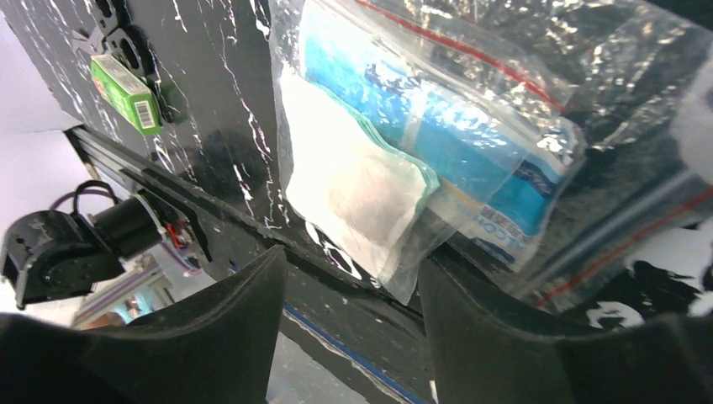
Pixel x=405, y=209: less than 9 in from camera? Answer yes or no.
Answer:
yes
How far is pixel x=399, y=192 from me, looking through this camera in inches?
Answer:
4.8 in
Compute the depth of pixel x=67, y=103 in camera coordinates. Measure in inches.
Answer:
19.8 in
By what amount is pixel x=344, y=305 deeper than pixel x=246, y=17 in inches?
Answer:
3.5 in
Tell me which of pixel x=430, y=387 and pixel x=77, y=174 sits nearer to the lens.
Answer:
pixel x=430, y=387
